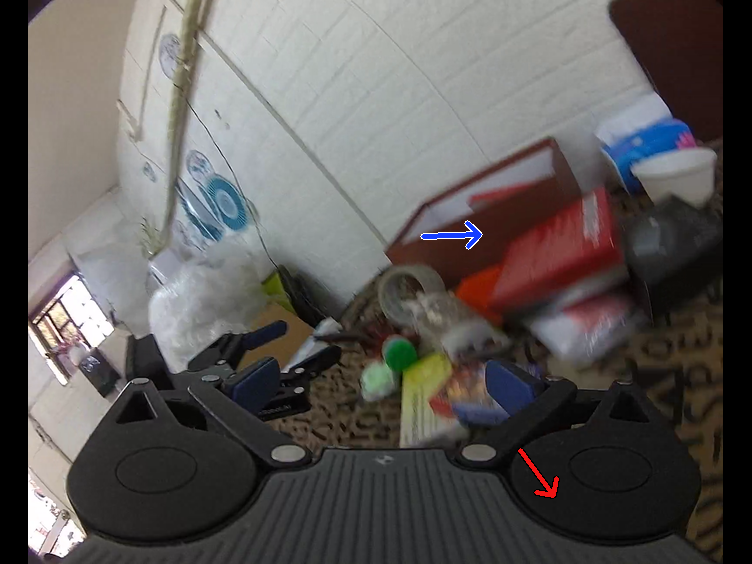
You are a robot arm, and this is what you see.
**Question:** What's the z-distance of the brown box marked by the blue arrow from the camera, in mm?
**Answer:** 398 millimetres

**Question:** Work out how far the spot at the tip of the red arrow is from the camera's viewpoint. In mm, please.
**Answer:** 41 millimetres

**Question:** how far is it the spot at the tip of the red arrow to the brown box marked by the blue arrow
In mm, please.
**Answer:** 381 millimetres

